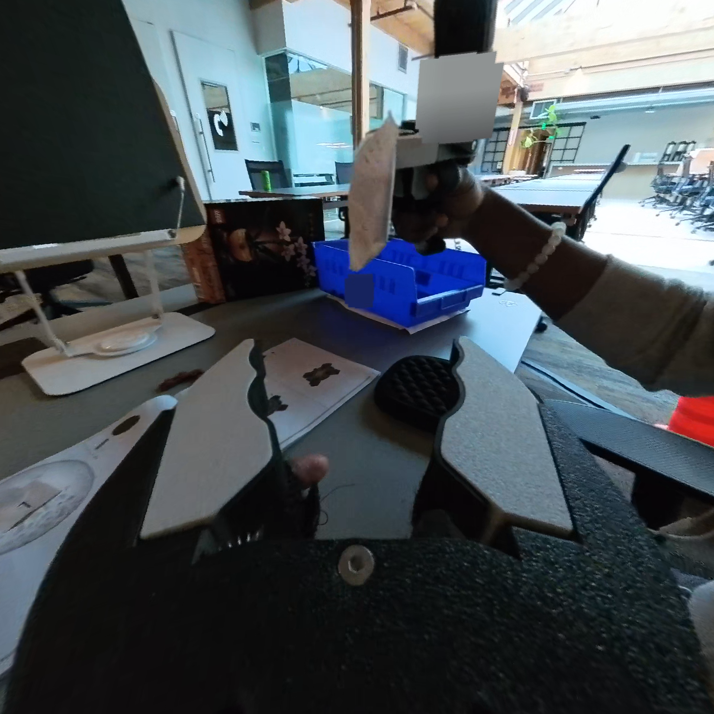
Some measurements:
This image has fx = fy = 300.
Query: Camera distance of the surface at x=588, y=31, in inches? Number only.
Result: 187.8
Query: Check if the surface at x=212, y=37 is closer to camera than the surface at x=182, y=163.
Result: no
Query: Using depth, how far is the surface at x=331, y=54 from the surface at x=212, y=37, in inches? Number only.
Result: 75.4
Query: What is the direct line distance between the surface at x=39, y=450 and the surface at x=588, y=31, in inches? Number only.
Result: 314.8
